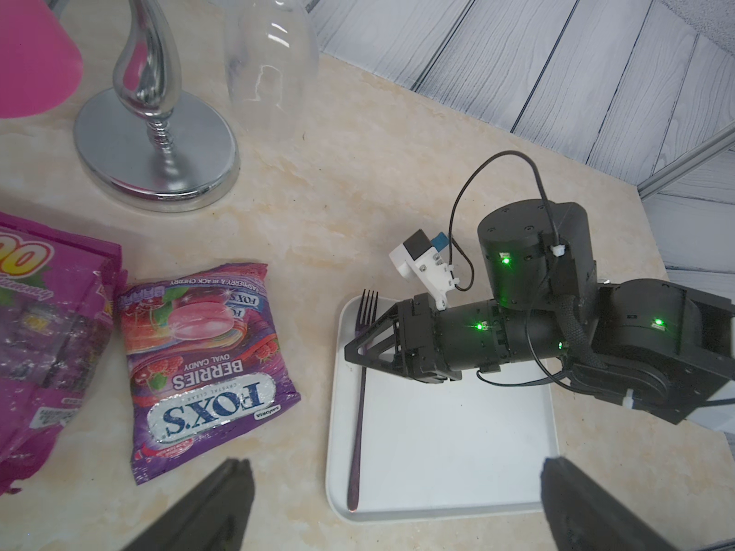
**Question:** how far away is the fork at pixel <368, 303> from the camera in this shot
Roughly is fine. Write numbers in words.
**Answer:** three hundred sixty-nine millimetres

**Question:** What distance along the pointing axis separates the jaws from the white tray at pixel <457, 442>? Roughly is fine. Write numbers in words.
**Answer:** one hundred eighty-two millimetres

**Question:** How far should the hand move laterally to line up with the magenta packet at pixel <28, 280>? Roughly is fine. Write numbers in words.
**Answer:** two hundred forty-nine millimetres to the left

